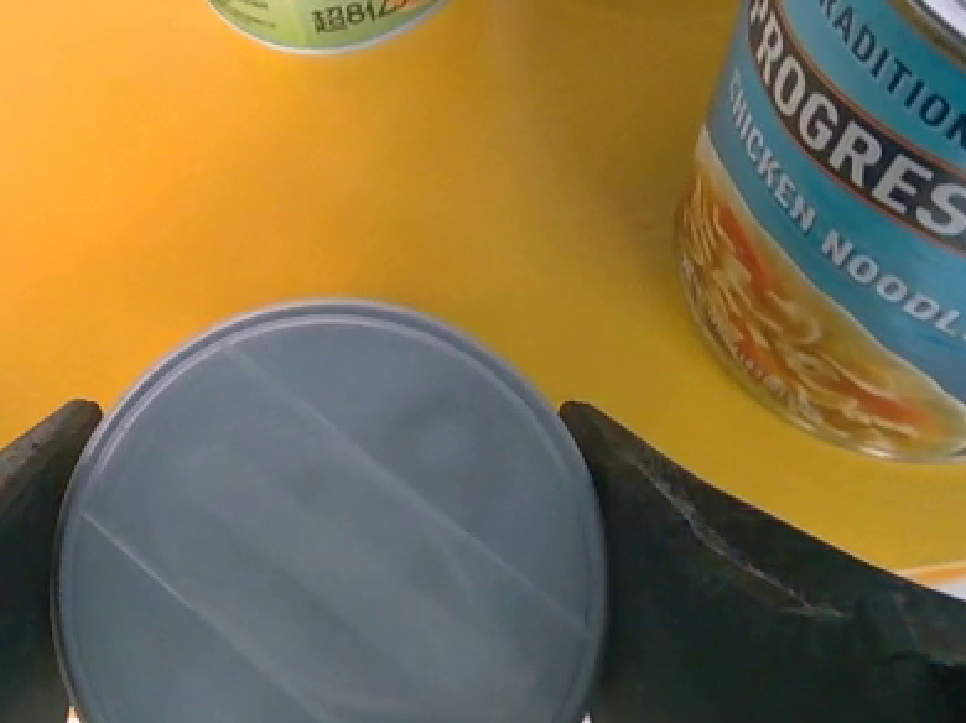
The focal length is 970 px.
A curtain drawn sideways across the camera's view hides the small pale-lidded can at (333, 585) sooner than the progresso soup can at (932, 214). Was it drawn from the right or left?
left

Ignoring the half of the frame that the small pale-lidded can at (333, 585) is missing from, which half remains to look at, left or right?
left

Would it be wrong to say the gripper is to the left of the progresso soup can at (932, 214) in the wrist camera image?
no

